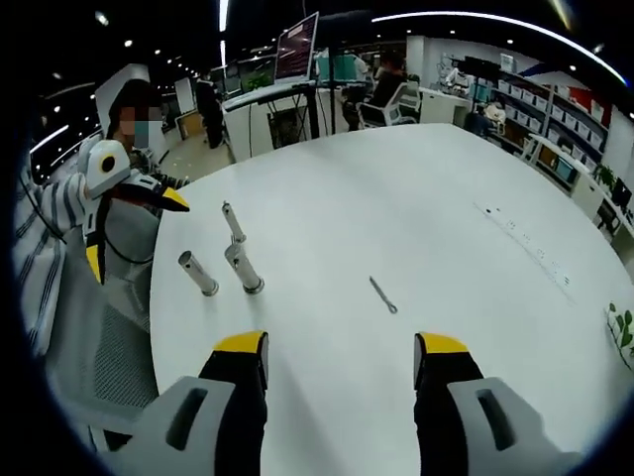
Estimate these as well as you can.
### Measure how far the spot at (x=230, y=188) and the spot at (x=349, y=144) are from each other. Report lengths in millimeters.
331 millimeters.

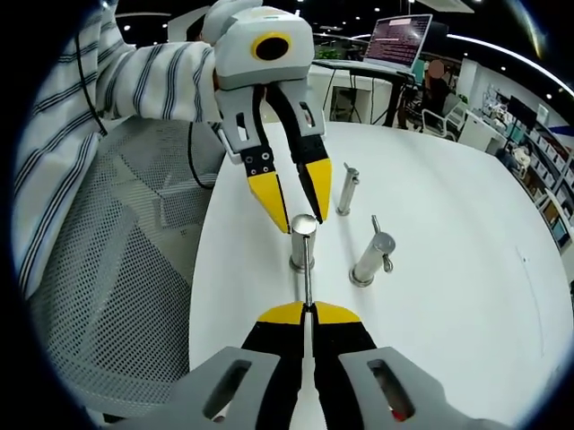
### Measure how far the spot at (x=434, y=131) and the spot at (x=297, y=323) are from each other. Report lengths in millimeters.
2290 millimeters.

